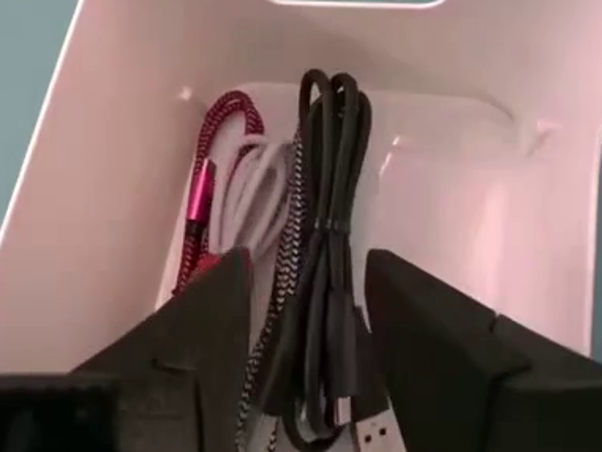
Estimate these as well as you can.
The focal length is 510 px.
[request] Is the white container at (489, 67) within 2 inches of the gripper's line of approach?
A. Yes
B. No
[reply] B
[request] What is the remaining forward travel for the fingers to reach the white container at (489, 67)?
A. 3 inches
B. 4 inches
[reply] B
